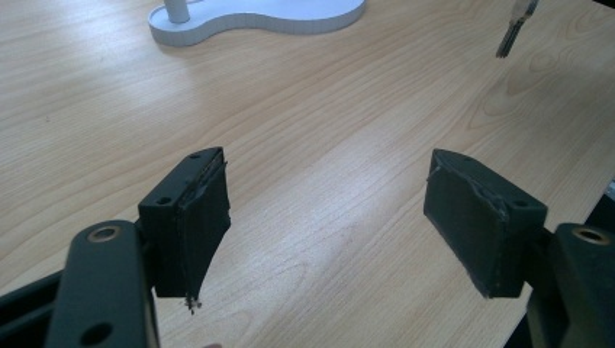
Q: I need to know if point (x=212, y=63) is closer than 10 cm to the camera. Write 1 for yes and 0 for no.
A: 0
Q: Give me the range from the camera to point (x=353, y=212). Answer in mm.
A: 207 mm.
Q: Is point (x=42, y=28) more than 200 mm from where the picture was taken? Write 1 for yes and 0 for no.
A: 1
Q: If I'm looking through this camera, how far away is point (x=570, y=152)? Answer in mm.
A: 253 mm.
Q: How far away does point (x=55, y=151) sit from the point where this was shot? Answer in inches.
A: 8.6 in.
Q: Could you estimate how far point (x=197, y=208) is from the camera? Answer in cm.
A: 8.3 cm.
